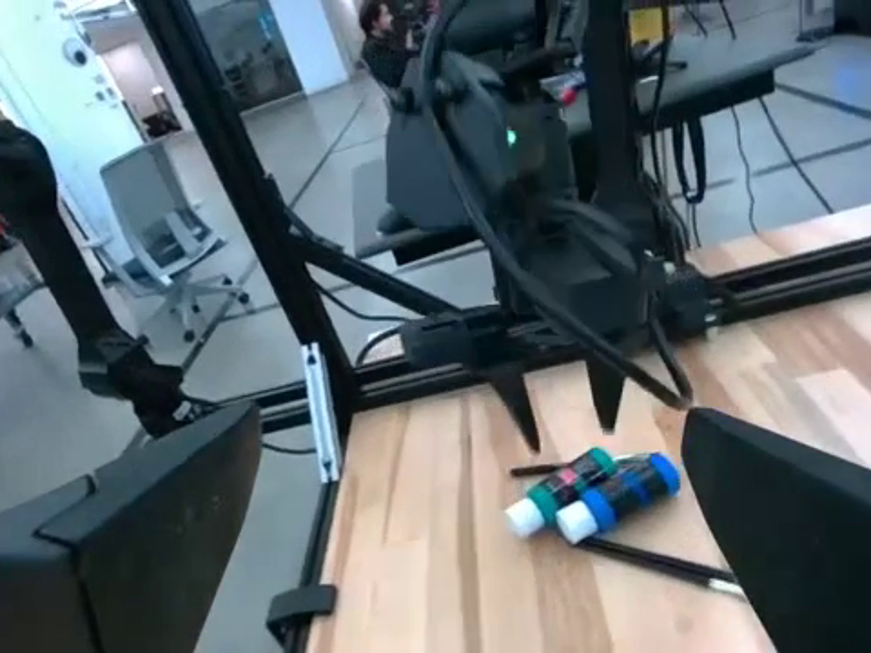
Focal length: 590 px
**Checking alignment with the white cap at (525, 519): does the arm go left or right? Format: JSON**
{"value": "right"}

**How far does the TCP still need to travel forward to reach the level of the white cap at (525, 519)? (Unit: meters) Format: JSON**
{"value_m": 0.295}

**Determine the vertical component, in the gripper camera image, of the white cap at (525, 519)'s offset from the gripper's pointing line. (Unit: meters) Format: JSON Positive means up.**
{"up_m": -0.255}

